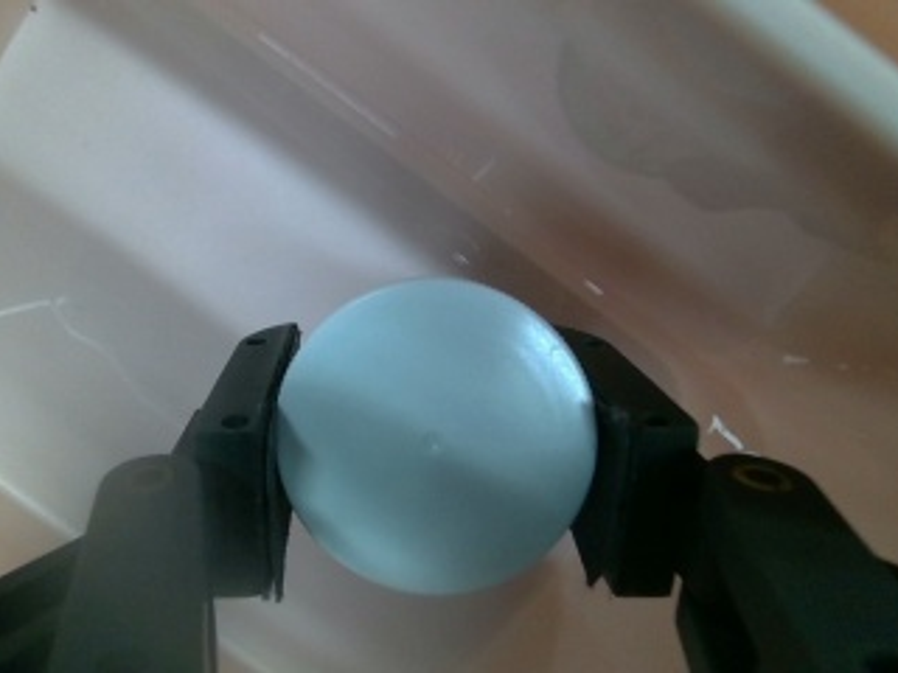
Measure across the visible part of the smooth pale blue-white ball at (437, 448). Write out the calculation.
True size ≈ 4.1 cm
Edges: (419, 280), (453, 593)
Size in the image = sqrt((453 - 419)^2 + (593 - 280)^2) = 315 px
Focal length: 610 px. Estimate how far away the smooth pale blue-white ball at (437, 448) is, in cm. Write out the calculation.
Distance = focal length * true size / size in the image = 610 * 4.1 / 315 = 7.9 cm
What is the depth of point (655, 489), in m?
0.074
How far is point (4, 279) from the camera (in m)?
0.166
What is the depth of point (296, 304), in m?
0.162
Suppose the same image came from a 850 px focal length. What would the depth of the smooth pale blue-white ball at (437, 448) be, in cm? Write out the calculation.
Distance = focal length * true size / size in the image = 850 * 4.1 / 315 = 11.1 cm
